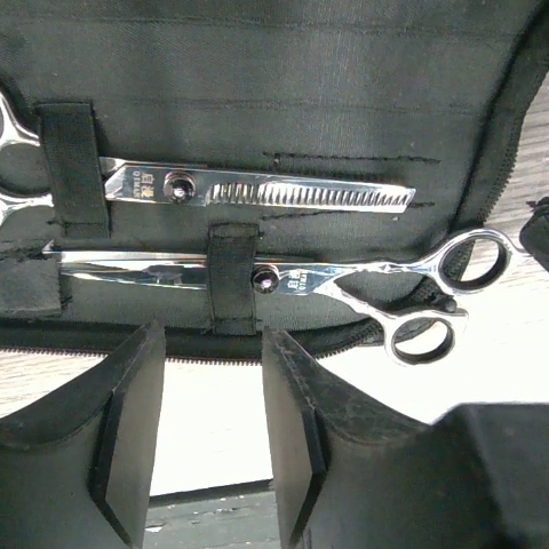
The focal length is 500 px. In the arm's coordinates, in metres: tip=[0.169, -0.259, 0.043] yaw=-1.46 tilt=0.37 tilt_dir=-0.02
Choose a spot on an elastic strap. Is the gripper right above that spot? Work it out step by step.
Elastic strap: pixel (66, 122)
Spot straight below the gripper: (206, 296)
Error right in the image ≈ -0.039 m
Error up in the image ≈ 0.058 m
Image right, in the arm's axes = (cos(yaw), sin(yaw)) = (cos(-1.46), sin(-1.46)) = (0.111, -0.994)
Image up, in the arm's axes = (-sin(yaw), cos(yaw)) = (0.994, 0.111)
Move = error right * image right + error up * image up = -0.039 * (0.111, -0.994) + 0.058 * (0.994, 0.111) = (0.053, 0.045) m
New position = tip + move = (0.169, -0.259) + (0.053, 0.045) = (0.222, -0.214) m
Length of the move = sqrt(0.053^2 + 0.045^2) = 0.070 m
Lined up (within 0.02 m)? 0.070 >= 0.02, so no
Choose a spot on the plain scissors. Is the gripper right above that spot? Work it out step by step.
Plain scissors: pixel (285, 275)
Spot straight below the gripper: (206, 296)
Error right in the image ≈ 0.026 m
Error up in the image ≈ 0.008 m
Image right, in the arm's axes = (cos(yaw), sin(yaw)) = (cos(-1.46), sin(-1.46)) = (0.111, -0.994)
Image up, in the arm's axes = (-sin(yaw), cos(yaw)) = (0.994, 0.111)
Move = error right * image right + error up * image up = 0.026 * (0.111, -0.994) + 0.008 * (0.994, 0.111) = (0.011, -0.025) m
New position = tip + move = (0.169, -0.259) + (0.011, -0.025) = (0.180, -0.284) m
Length of the move = sqrt(0.011^2 + (-0.025)^2) = 0.027 m
Lined up (within 0.02 m)? 0.027 >= 0.02, so no
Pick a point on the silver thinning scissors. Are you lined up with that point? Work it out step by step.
Silver thinning scissors: pixel (140, 182)
Spot straight below the gripper: (206, 296)
Error right in the image ≈ -0.020 m
Error up in the image ≈ 0.041 m
Image right, in the arm's axes = (cos(yaw), sin(yaw)) = (cos(-1.46), sin(-1.46)) = (0.111, -0.994)
Image up, in the arm's axes = (-sin(yaw), cos(yaw)) = (0.994, 0.111)
Move = error right * image right + error up * image up = -0.020 * (0.111, -0.994) + 0.041 * (0.994, 0.111) = (0.039, 0.024) m
New position = tip + move = (0.169, -0.259) + (0.039, 0.024) = (0.208, -0.235) m
Length of the move = sqrt(0.039^2 + 0.024^2) = 0.046 m
Lined up (within 0.02 m)? 0.046 >= 0.02, so no
